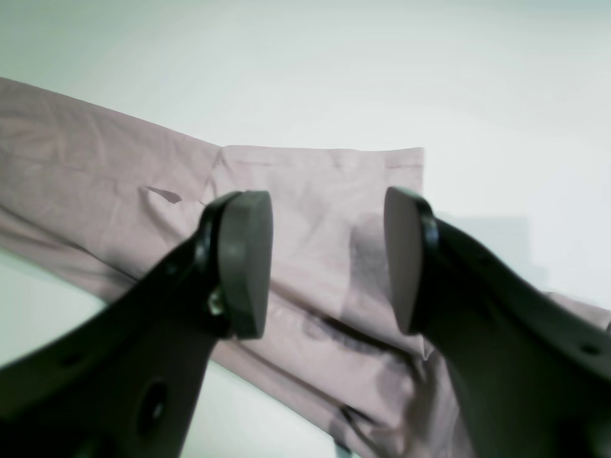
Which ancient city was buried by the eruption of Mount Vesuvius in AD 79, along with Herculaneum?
Pompeii was buried by that eruption.
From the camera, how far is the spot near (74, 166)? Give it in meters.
Approx. 0.296 metres
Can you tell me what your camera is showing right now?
My two gripper fingers are reaching over a crumpled piece of fabric that lies spread across a pale, smooth surface.
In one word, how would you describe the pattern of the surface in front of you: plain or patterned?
Plain
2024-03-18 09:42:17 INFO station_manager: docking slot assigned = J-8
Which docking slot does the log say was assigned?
The assigned docking slot was J-8.
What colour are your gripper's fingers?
My gripper's fingers are black or dark grey.
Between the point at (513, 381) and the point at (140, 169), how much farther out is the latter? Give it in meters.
Approx. 0.227 metres
